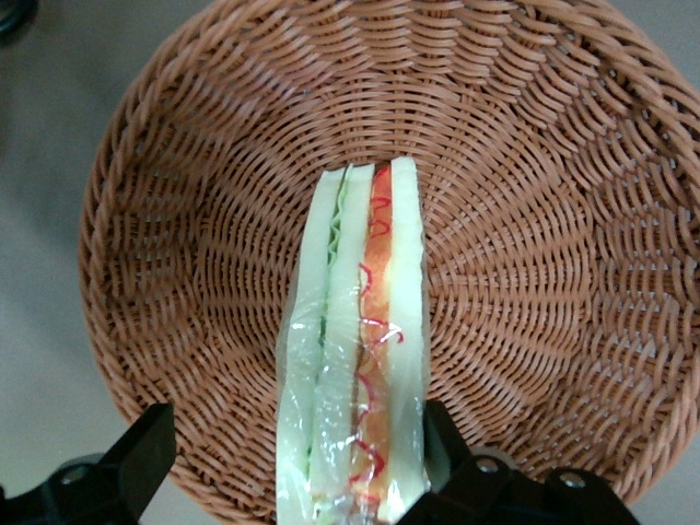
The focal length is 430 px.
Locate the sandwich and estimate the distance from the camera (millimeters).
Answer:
[357,361], 151 millimeters

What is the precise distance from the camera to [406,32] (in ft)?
0.610

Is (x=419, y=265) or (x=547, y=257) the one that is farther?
(x=547, y=257)

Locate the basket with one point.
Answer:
[525,218]

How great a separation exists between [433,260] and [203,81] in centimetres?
13.8

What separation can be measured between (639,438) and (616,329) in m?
0.050

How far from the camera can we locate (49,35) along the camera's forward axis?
234 millimetres

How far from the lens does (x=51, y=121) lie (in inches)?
9.65

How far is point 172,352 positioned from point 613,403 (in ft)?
0.749

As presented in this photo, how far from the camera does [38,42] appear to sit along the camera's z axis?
23.6 cm

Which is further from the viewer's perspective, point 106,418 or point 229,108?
point 106,418

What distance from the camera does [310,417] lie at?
5.70 inches

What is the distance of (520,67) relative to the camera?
183 mm

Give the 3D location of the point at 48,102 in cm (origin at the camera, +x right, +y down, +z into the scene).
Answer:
(-17.5, -9.5, 24.3)

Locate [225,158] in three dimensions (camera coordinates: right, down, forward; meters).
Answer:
(-0.067, -0.058, 0.224)

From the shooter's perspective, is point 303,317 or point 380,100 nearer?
point 303,317

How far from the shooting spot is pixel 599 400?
21.0cm

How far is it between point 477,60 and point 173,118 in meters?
0.140

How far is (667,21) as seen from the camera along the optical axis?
0.654ft
